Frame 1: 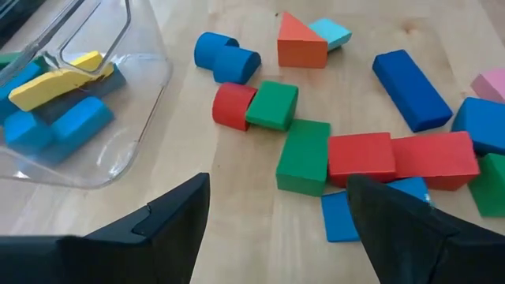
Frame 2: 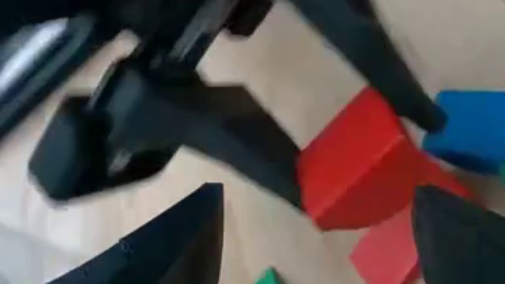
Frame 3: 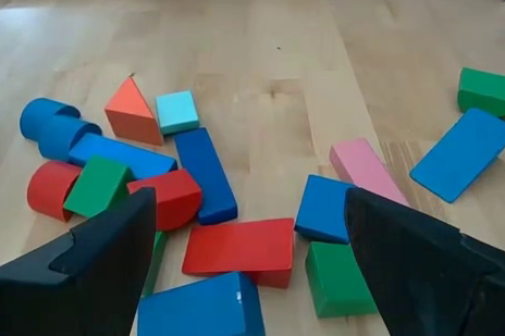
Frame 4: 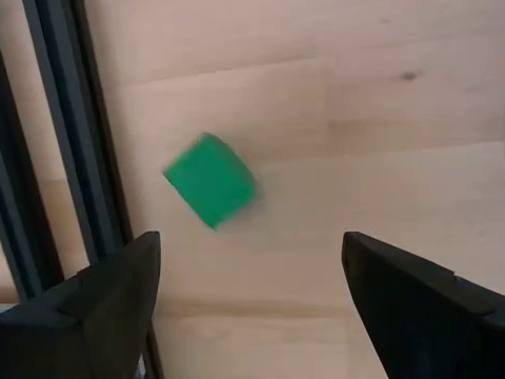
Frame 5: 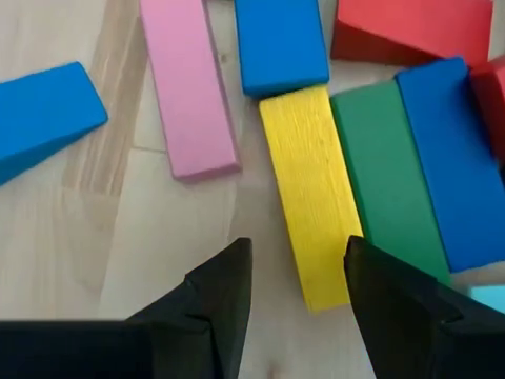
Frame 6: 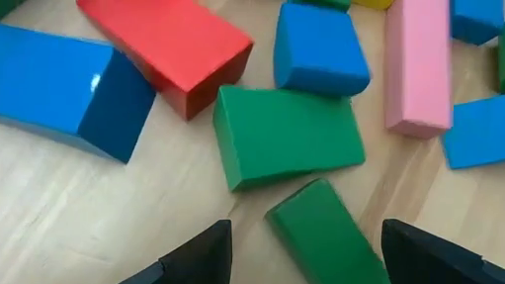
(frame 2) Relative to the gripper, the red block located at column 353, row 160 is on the right.
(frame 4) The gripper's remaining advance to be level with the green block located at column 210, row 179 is 6.1 cm.
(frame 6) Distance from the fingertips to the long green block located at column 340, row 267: 1.6 cm.
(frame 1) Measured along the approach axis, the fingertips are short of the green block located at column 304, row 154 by 5.8 cm.
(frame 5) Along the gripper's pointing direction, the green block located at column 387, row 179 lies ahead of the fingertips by 1.6 cm.
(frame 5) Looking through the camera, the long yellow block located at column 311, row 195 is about 12.0 cm away.
